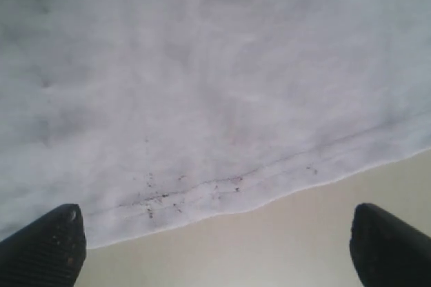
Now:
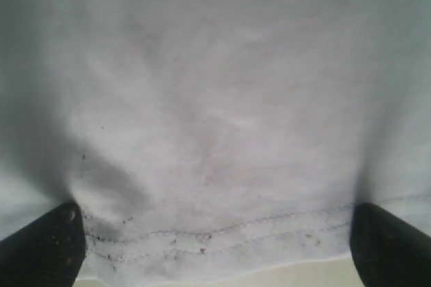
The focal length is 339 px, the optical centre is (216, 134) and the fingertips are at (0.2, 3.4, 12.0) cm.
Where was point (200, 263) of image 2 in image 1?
[236, 198]
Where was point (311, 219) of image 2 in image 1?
[309, 156]
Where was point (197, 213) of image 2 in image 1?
[229, 165]
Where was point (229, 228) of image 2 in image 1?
[253, 171]
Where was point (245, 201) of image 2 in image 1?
[261, 151]
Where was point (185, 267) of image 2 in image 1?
[227, 202]
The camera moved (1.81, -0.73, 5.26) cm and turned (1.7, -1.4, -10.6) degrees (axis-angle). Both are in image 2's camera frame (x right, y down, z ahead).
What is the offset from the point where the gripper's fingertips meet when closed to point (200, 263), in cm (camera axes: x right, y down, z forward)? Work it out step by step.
Match in image 1: (236, 198)
Lens distortion: small
Corrected for the turn = (236, 198) rotated by (-1.7, 1.4, 10.6) degrees = (231, 212)
Parallax in y = 212 - 263 = -51 px
Pixels from centre = 212 - 134 = 78 px
Depth = (focal length · move down - pixels from centre · move ahead) / parallax = (339 · (-0.73) - 78 · 5.26) / (-51) = (-247.47 - 410.28) / (-51) = -657.75 / (-51) = 12.9 cm
Right of the camera = (x - centre x) · depth / focal length = (200 - 216) · 12.9 / 339 = -0.6 cm
Down from the camera = (y - centre y) · depth / focal length = (263 - 134) · 12.9 / 339 = 4.9 cm
Offset = (right, down, depth) - fingertips = (-0.6, 4.9, 12.9) - (0.2, 3.4, 12.0) = (-0.8, 1.5, 0.9) cm
Between the fingers? maybe
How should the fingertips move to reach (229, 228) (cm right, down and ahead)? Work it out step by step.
Match in image 1: (253, 171)
Lens distortion: small
Corrected for the turn = (253, 171) rotated by (-1.7, 1.4, 10.6) degrees = (253, 188)
Parallax in y = 188 - 228 = -40 px
Pixels from centre = 188 - 134 = 54 px
Depth = (focal length · move down - pixels from centre · move ahead) / parallax = (339 · (-0.73) - 54 · 5.26) / (-40) = (-247.47 - 284.04) / (-40) = -531.51 / (-40) = 13.3 cm
Right of the camera = (x - centre x) · depth / focal length = (229 - 216) · 13.3 / 339 = 0.5 cm
Down from the camera = (y - centre y) · depth / focal length = (228 - 134) · 13.3 / 339 = 3.7 cm
Offset = (right, down, depth) - fingertips = (0.5, 3.7, 13.3) - (0.2, 3.4, 12.0) = (0.3, 0.3, 1.3) cm
Between the fingers? maybe
